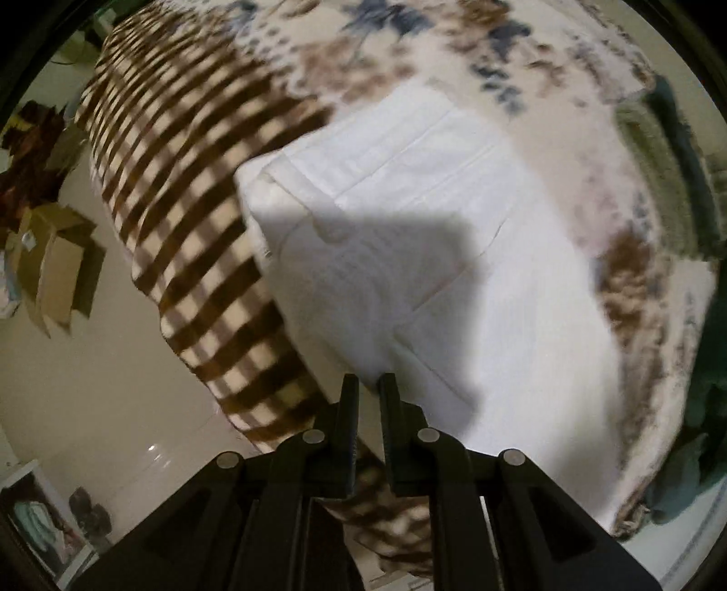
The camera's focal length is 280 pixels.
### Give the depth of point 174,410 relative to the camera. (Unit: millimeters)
554 millimeters

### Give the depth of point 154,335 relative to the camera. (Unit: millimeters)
541 millimeters

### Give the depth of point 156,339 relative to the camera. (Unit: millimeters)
543 millimeters

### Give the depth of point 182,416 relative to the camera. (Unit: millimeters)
556 millimeters

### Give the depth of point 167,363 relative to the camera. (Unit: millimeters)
550 millimeters

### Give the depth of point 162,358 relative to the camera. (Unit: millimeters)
547 millimeters

